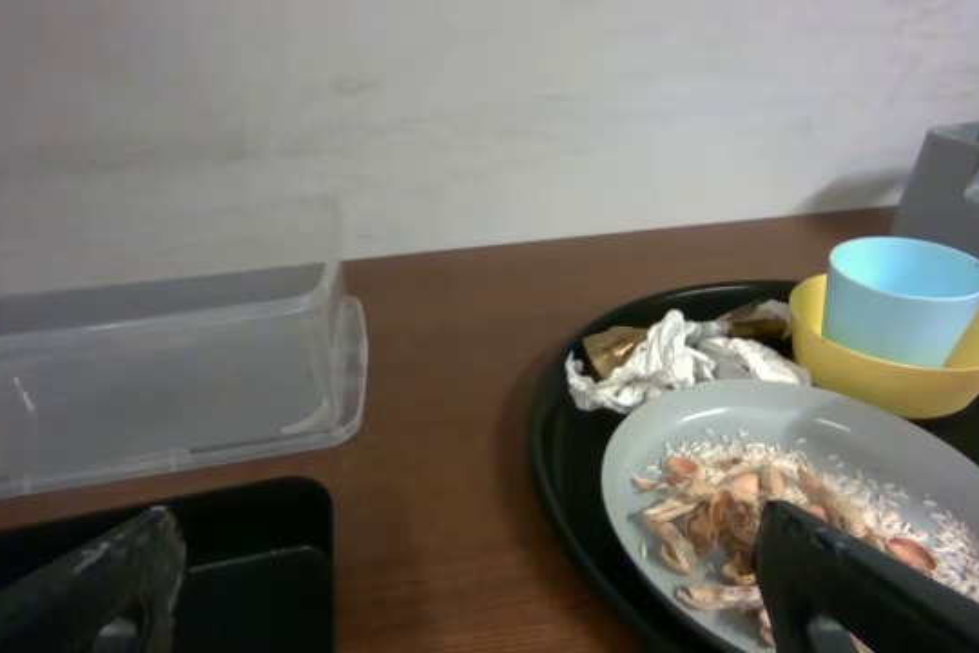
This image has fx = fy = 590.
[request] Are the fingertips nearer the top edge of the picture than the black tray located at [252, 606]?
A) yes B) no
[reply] A)
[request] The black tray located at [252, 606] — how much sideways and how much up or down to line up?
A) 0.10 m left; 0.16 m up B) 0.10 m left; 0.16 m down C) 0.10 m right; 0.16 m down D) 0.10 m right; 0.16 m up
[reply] B)
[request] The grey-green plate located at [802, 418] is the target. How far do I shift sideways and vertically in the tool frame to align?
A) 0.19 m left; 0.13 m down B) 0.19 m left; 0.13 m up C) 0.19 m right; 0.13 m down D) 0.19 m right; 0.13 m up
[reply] C)
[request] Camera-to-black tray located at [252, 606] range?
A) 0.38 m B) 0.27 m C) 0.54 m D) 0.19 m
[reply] B)
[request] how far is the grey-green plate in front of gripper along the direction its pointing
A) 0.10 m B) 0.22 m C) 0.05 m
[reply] B)
